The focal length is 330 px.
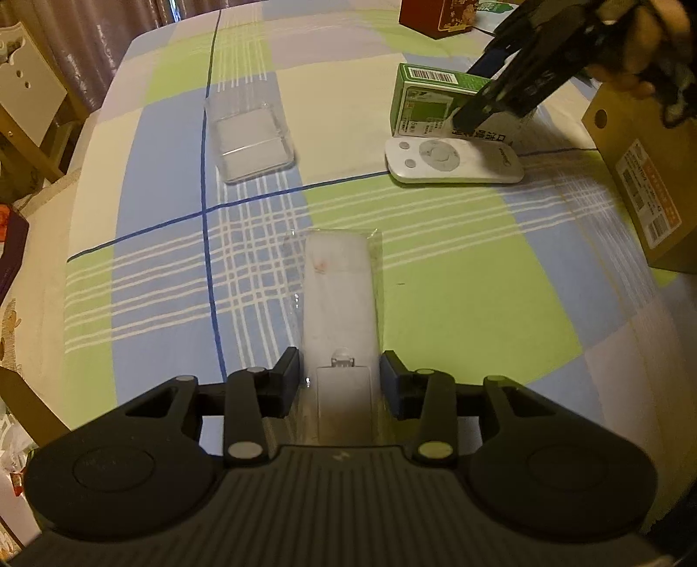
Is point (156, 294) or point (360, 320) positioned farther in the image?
point (156, 294)

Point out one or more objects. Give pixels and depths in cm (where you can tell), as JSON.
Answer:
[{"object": "cardboard box", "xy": [645, 175]}, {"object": "clear plastic wrap", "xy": [342, 288]}, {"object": "clear plastic case", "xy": [251, 140]}, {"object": "green carton", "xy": [425, 105], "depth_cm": 20.8}]

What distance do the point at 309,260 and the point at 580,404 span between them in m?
0.192

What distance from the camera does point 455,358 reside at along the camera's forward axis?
0.552 feet

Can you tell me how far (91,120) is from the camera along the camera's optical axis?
74.3 centimetres

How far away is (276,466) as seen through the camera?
2.21 inches

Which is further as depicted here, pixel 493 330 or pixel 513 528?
pixel 493 330

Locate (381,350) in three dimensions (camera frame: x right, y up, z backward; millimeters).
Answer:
(21, -38, -167)

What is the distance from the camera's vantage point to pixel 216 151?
22.7cm

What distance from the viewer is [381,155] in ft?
0.752

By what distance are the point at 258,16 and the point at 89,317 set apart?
0.451 m

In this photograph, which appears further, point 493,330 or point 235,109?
point 235,109

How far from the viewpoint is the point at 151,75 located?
0.284 meters

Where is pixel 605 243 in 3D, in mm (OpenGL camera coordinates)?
(223, 30, -206)

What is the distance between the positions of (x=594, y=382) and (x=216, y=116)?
360 millimetres

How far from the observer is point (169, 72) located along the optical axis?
28.4 cm

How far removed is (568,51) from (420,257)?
156 millimetres

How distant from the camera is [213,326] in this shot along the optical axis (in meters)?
0.173
